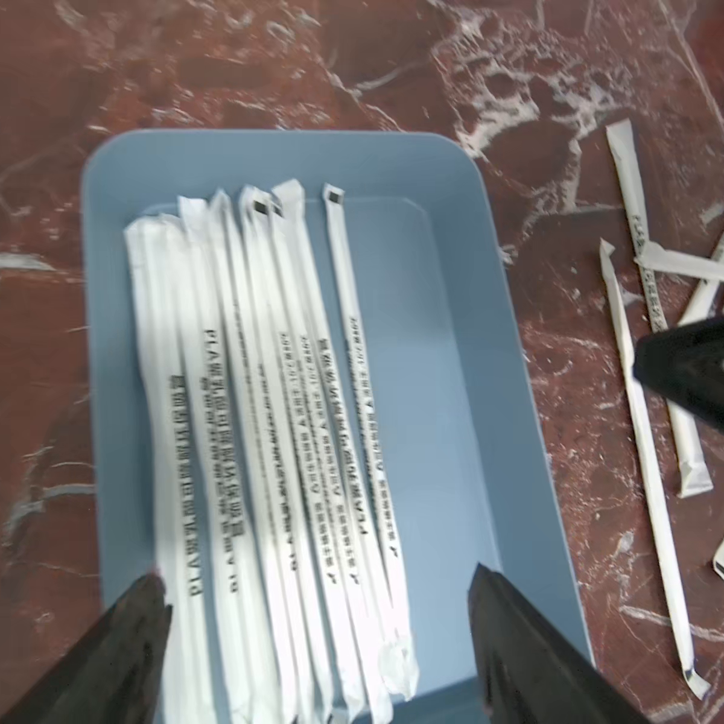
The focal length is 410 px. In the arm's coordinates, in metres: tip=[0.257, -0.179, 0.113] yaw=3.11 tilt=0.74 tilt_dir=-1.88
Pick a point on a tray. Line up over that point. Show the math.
Tray: pixel (474, 501)
Where the gripper would land: (270, 529)
Gap right in the picture: about 0.106 m
Gap up in the picture: about 0.008 m
Picture right, in the arm's axes = (cos(yaw), sin(yaw)) = (cos(3.11), sin(3.11)) = (-1.000, 0.032)
Picture up, in the arm's axes = (-sin(yaw), cos(yaw)) = (-0.032, -1.000)
Move = gap right * picture right + gap up * picture up = 0.106 * (-1.000, 0.032) + 0.008 * (-0.032, -1.000) = (-0.106, -0.005) m
Goal = tip + move = (0.257, -0.179) + (-0.106, -0.005) = (0.151, -0.184) m
Distance to move = sqrt((-0.106)^2 + (-0.005)^2) = 0.106 m
Already lined up (within 0.02 m)? 0.106 >= 0.02, so no
